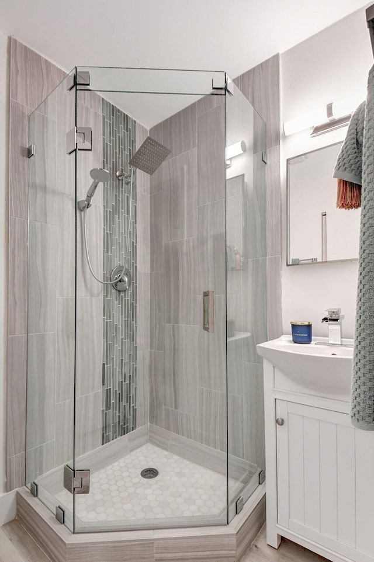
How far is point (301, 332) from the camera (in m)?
1.605
